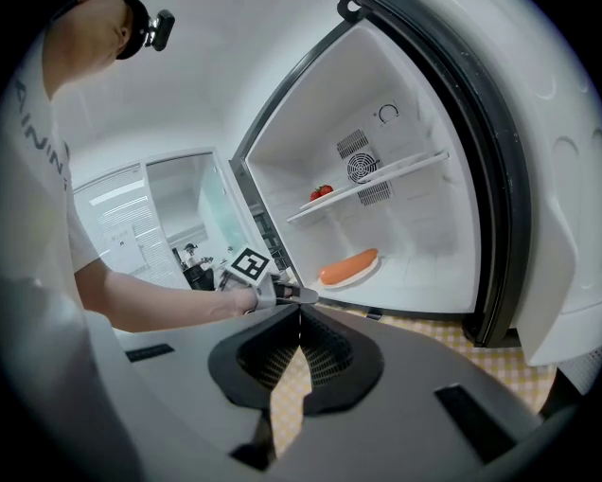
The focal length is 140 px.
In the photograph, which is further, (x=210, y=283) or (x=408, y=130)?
(x=210, y=283)

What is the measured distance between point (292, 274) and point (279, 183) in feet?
1.525

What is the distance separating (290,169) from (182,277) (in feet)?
4.948

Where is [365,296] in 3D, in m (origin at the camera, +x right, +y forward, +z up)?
(0.134, 0.271, -0.116)

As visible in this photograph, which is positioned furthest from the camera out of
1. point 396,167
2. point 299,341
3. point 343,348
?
point 396,167

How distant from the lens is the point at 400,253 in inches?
13.62

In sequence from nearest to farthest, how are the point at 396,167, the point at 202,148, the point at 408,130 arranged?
the point at 396,167, the point at 408,130, the point at 202,148

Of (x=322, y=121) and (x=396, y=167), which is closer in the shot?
(x=396, y=167)

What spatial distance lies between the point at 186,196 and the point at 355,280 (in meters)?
3.002

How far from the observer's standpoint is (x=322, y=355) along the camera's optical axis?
0.076m

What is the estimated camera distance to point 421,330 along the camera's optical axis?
17.8 cm

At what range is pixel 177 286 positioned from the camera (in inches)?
44.38

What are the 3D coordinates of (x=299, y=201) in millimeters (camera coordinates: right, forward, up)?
(-4, 405, 115)

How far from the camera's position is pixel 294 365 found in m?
0.231

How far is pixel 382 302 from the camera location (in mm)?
235

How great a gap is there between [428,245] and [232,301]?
0.445m

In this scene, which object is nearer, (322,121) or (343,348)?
(343,348)

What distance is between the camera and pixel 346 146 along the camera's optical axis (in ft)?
1.072

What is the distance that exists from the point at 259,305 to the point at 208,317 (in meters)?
0.085

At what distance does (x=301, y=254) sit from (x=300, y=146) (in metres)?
0.293

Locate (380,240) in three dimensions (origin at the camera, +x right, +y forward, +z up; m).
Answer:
(0.232, 0.384, 0.002)

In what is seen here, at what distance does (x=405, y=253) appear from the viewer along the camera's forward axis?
0.334 m

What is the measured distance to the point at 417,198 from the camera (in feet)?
0.894
